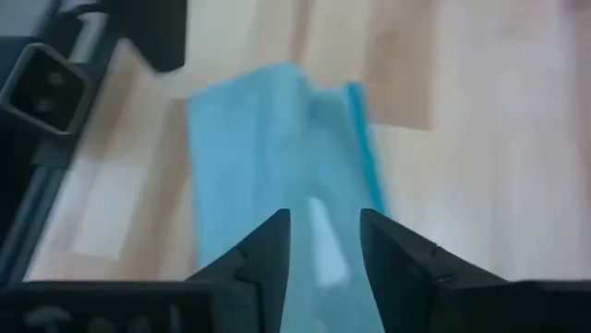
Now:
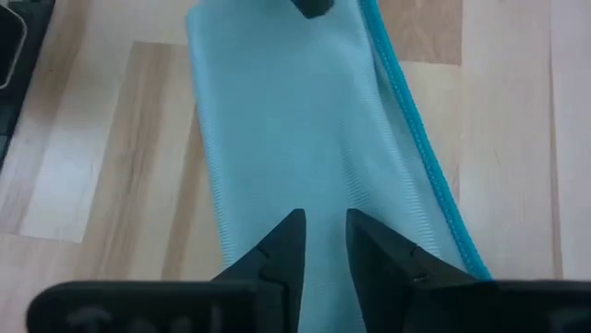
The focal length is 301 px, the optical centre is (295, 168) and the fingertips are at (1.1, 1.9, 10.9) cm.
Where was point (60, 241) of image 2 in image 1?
[102, 257]
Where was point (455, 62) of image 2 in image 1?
[426, 126]
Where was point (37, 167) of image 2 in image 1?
[86, 197]
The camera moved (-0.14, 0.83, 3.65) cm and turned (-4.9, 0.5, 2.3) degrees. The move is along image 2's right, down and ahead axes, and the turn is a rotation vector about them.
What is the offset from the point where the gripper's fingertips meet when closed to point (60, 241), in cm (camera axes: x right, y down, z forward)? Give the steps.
In image 1: (102, 257)
Lens distortion: small
Corrected for the turn = (102, 257) rotated by (4.9, -0.5, -2.3) degrees = (106, 238)
Shift in x = 106 - 60 = 46 px
Pixels from centre = 106 - 295 = -189 px
Depth = (focal length * move right - pixels from centre * move ahead) / shift = (301 * (-0.14) - (-189) * 3.65) / 46 = (-42.14 - (-689.85)) / 46 = 647.71 / 46 = 14.1 cm
Right of the camera: about -11.2 cm
Down from the camera: about 3.5 cm
Offset = (right, down, depth) - fingertips = (-11.2, 3.5, 14.1) - (1.1, 1.9, 10.9) = (-12.3, 1.6, 3.2) cm
Is that point where the fingertips would close? no
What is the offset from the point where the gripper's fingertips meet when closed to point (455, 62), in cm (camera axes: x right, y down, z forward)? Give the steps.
In image 1: (426, 126)
Lens distortion: small
Corrected for the turn = (426, 126) rotated by (4.9, -0.5, -2.3) degrees = (423, 94)
Shift in x = 423 - 455 = -32 px
Pixels from centre = 423 - 295 = 128 px
Depth = (focal length * move right - pixels from centre * move ahead) / shift = (301 * (-0.14) - 128 * 3.65) / (-32) = (-42.14 - 467.2) / (-32) = -509.34 / (-32) = 15.9 cm
Right of the camera = (x - centre x) * depth / focal length = (455 - 295) * 15.9 / 301 = 8.5 cm
Down from the camera = (y - centre y) * depth / focal length = (62 - 168) * 15.9 / 301 = -5.6 cm
Offset = (right, down, depth) - fingertips = (8.5, -5.6, 15.9) - (1.1, 1.9, 10.9) = (7.4, -7.5, 5.0) cm
Is that point where the fingertips would close? no
